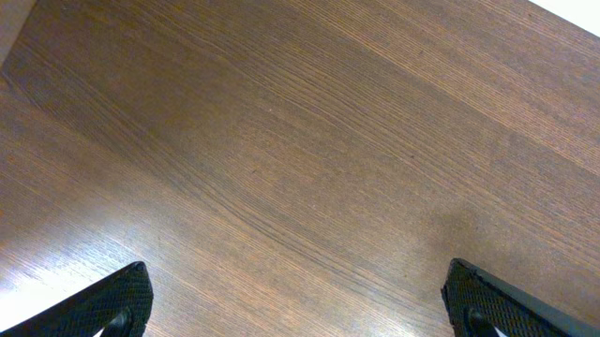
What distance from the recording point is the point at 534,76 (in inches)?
14.84

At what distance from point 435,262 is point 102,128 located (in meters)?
0.461

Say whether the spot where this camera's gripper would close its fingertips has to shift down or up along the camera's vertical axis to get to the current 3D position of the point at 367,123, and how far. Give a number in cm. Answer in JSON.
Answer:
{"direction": "up", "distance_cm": 9.2}

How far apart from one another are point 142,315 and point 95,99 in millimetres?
402

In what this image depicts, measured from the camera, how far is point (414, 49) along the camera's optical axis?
383mm

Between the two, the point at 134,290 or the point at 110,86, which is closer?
the point at 134,290

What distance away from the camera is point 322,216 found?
0.384 m

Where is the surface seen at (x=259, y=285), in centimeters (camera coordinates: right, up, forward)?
(-5.4, -14.8, 38.7)

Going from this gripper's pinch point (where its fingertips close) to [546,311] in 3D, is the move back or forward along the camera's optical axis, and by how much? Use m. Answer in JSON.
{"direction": "back", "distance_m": 0.032}

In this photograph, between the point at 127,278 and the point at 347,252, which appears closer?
the point at 127,278

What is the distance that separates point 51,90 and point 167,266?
0.280m

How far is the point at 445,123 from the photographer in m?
0.380

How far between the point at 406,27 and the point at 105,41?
0.392m

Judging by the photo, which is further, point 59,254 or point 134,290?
point 59,254

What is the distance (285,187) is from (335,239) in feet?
0.296

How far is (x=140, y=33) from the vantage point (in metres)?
0.396

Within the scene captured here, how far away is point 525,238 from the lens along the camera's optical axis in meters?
0.375

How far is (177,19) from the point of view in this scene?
0.394 meters

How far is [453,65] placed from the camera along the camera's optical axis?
14.99 inches

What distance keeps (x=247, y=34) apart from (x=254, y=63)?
39 millimetres

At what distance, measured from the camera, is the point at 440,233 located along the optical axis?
37.9cm

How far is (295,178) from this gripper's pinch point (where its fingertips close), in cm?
29.2

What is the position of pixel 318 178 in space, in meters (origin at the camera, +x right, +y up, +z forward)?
(0.021, -0.011, 0.385)

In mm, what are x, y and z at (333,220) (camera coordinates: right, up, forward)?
(40, -64, 384)

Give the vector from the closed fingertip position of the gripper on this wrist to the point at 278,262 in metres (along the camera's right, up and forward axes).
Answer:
(-0.027, -0.085, 0.291)
